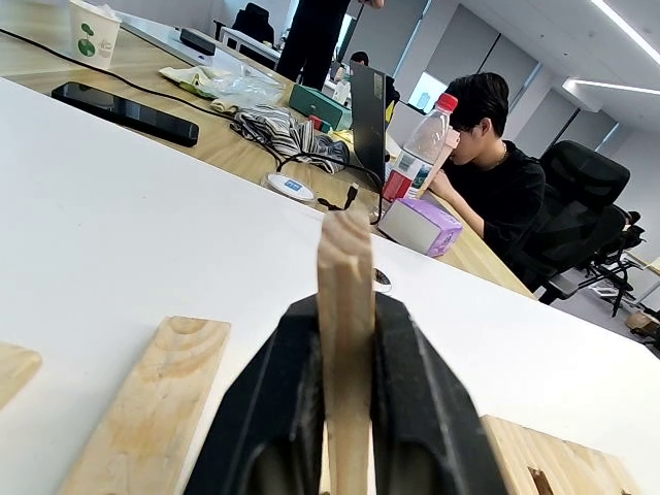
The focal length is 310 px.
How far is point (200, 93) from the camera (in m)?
0.63
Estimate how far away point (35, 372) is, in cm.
14.3
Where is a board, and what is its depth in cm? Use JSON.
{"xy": [136, 449], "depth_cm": 12.7}
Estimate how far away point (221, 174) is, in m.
0.38
